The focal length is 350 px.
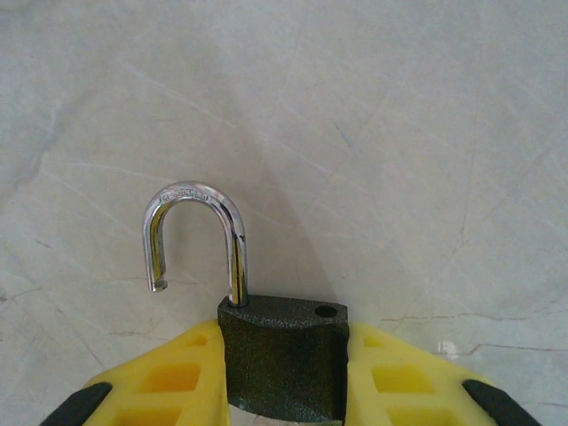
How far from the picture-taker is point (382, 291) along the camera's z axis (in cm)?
9.2

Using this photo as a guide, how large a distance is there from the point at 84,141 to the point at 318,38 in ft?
0.223

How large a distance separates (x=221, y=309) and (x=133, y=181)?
4.2cm

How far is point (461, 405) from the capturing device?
0.056 m

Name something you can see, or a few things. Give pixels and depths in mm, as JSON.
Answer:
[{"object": "padlock", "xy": [284, 351], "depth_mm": 81}]

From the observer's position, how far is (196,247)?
9.6 cm

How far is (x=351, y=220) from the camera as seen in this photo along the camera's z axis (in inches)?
3.54

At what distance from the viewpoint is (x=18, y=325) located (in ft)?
0.350

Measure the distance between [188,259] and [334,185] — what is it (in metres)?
0.045

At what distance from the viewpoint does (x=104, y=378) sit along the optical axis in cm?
6.5

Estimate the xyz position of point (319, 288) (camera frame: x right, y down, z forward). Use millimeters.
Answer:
(11, 20, 94)

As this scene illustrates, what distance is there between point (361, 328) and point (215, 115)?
0.215 ft

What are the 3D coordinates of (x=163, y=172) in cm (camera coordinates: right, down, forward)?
(-3.1, -1.1, 9.4)

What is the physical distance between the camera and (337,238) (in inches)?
3.58

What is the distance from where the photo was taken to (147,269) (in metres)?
0.093
